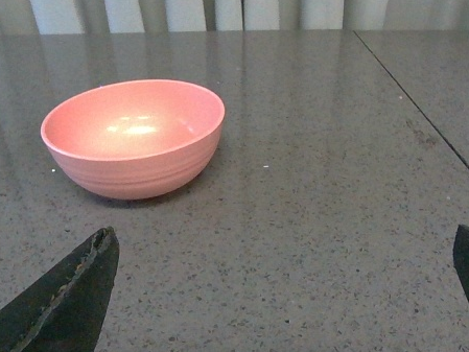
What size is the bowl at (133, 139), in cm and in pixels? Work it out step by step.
Real size ≈ 11.8 cm
Edges: (46, 146), (221, 134)
Size in pixels = √((221 − 46)² + (146 − 134)²) = 175 px
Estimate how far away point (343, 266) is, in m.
0.255
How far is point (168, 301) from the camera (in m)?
0.236
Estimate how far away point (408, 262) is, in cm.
25.9
